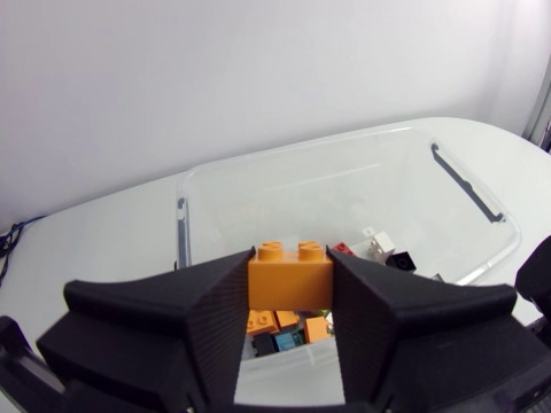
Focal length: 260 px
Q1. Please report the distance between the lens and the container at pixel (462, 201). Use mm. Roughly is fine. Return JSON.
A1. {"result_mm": 227}

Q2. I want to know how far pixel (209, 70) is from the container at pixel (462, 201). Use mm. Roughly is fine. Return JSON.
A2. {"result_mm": 438}

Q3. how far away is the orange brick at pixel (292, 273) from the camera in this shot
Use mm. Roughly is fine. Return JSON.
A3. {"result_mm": 90}

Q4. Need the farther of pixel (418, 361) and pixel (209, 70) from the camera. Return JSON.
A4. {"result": "pixel (209, 70)"}

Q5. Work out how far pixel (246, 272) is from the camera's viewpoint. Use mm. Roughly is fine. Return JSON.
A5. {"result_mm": 89}

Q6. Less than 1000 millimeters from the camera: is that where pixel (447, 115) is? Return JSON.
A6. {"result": true}

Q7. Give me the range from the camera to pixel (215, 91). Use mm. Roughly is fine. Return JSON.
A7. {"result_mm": 441}

